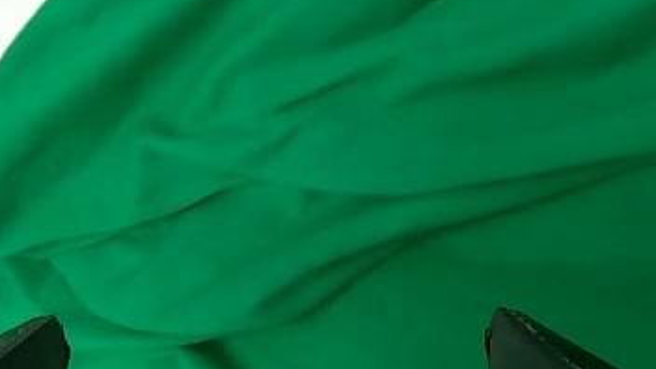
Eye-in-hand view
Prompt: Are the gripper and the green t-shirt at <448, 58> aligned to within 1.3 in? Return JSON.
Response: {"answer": false}

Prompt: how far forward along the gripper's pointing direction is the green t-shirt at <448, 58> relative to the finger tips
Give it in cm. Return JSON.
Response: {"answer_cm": 8.6}

